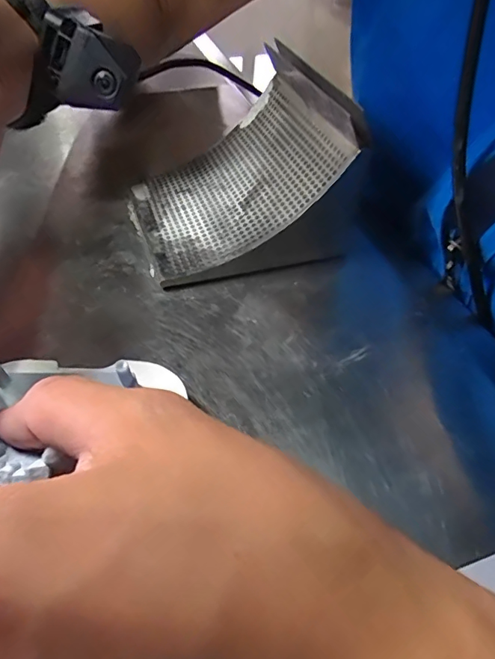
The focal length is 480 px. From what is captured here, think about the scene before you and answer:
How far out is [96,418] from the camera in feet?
0.380

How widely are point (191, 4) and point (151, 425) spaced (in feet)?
1.104

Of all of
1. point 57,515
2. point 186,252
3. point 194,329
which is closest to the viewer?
point 57,515

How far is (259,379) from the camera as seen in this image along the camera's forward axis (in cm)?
19.3

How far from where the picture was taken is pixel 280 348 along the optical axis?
0.675ft

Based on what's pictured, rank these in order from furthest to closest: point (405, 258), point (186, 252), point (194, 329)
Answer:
point (405, 258) > point (186, 252) > point (194, 329)

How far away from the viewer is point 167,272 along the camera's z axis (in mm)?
225

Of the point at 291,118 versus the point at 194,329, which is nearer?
the point at 194,329

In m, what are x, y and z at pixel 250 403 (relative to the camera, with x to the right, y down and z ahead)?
(0.001, 0.029, 0.185)

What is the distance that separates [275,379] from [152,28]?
284 mm

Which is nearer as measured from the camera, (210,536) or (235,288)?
(210,536)

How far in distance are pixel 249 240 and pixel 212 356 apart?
0.064m

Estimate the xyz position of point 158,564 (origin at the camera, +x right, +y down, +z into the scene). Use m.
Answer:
(-0.015, 0.039, 0.078)

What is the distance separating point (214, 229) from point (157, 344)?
7.2cm

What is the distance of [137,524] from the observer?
0.082 metres

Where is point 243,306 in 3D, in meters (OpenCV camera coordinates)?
(-0.002, -0.011, 0.222)

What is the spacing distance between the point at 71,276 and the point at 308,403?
0.130 metres

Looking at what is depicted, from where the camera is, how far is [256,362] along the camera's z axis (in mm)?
199

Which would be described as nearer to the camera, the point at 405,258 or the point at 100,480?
the point at 100,480

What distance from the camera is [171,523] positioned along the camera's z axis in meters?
0.085

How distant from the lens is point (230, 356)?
200 mm

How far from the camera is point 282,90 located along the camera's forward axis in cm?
25.9

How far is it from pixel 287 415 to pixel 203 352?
45 millimetres
